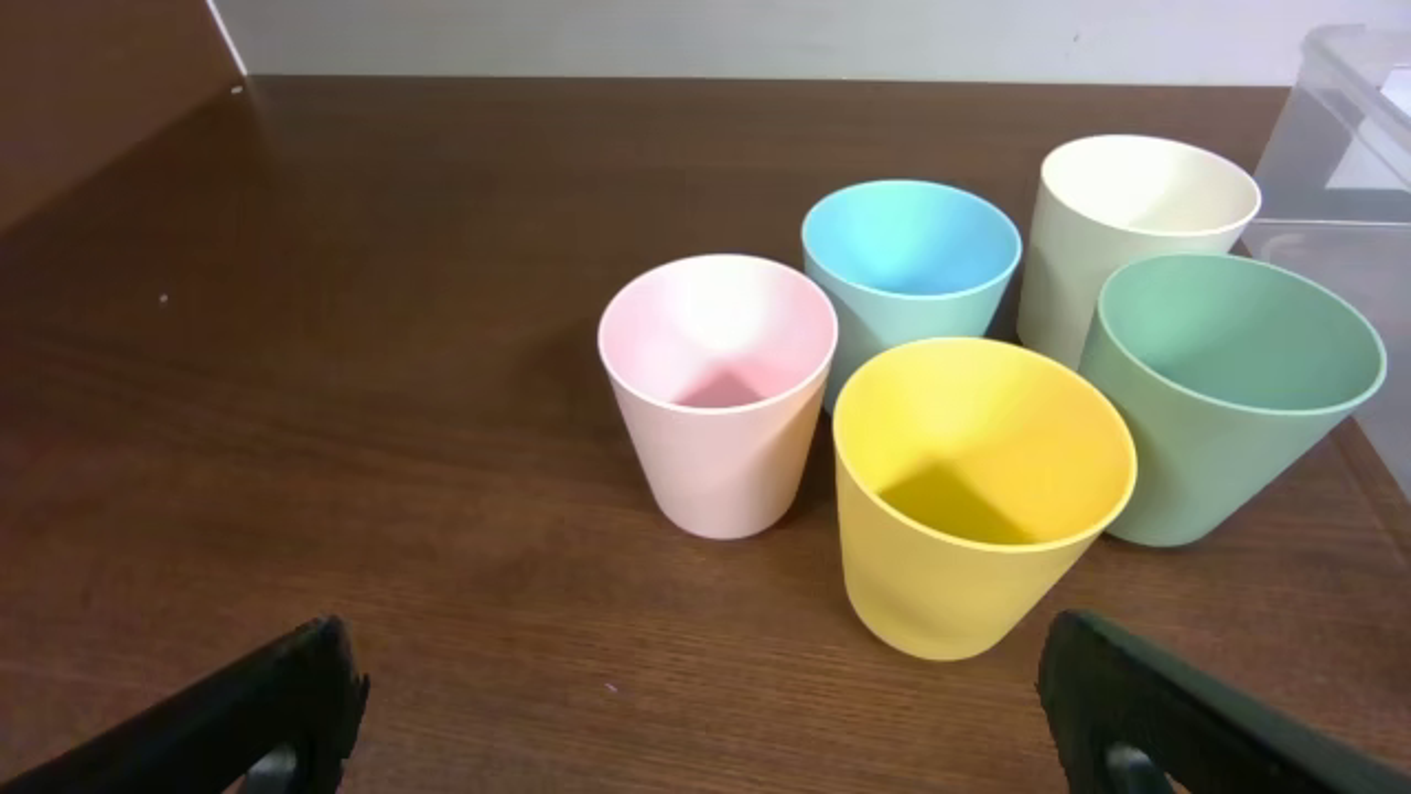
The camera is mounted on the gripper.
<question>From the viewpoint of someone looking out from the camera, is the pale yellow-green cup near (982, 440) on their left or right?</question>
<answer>Right</answer>
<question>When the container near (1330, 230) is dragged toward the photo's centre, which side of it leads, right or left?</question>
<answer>Left</answer>
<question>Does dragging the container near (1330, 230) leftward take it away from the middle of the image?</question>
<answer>No</answer>
